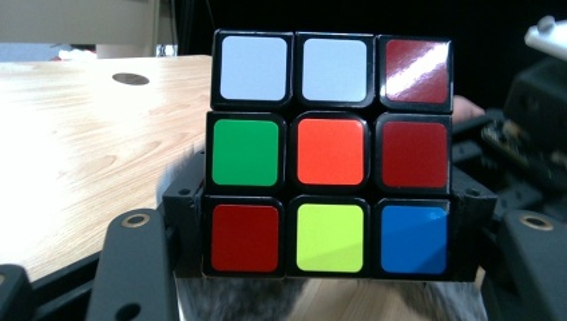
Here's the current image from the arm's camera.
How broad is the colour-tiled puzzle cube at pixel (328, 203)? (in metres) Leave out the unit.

0.062

